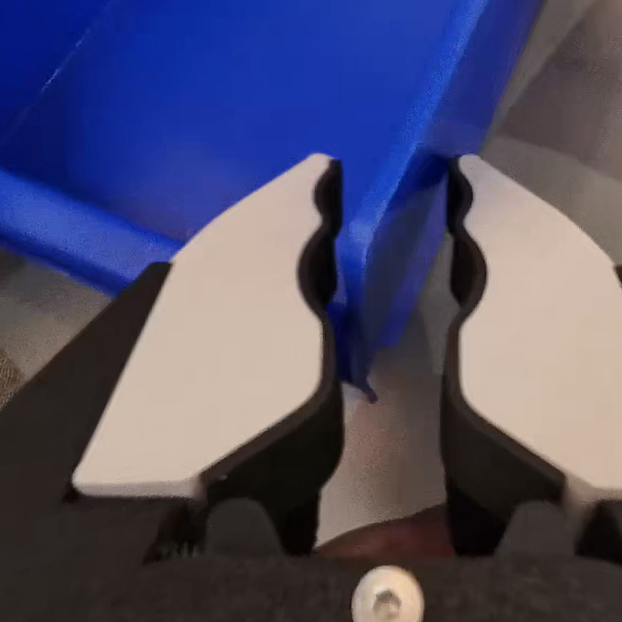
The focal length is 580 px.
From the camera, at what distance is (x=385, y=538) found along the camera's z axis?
16.6 centimetres

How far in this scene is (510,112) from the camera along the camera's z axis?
0.628 feet

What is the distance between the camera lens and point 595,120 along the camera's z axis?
18.1cm

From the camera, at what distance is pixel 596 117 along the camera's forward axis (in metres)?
0.182

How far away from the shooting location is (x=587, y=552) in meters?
0.067

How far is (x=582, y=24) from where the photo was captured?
19.2 centimetres

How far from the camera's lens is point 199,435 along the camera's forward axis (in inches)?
2.90
